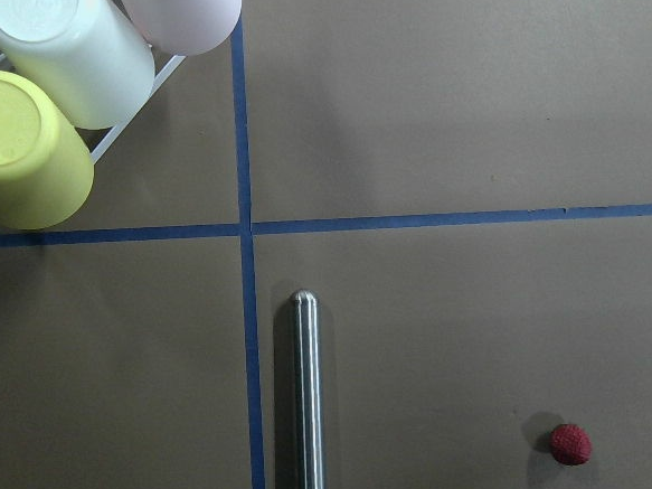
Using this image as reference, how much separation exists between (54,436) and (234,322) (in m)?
0.15

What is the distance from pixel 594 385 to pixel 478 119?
23.7 centimetres

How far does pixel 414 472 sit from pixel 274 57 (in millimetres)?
347

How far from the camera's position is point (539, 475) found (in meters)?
0.41

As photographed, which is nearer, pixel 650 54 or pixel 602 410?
pixel 602 410

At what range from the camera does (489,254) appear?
1.400ft

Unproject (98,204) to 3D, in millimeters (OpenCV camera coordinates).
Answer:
(-175, -31, 398)

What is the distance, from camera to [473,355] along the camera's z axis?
1.370 ft

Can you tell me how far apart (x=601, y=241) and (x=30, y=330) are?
1.502 feet

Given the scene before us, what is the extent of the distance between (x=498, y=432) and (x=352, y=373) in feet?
0.41

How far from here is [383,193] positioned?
0.42 meters

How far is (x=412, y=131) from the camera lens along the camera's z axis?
0.43 meters

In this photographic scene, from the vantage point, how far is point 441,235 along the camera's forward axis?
0.42 meters

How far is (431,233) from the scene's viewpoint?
1.389 feet

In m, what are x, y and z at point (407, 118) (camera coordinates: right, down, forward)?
(0.067, -0.104, 0.430)

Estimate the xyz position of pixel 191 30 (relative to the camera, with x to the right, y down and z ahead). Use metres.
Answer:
(-0.082, -0.131, 0.317)

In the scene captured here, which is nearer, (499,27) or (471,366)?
(471,366)

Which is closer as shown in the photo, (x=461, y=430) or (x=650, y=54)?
(x=461, y=430)

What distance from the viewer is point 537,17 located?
1.477 feet

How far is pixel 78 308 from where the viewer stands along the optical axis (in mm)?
389

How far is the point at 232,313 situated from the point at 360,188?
142 mm
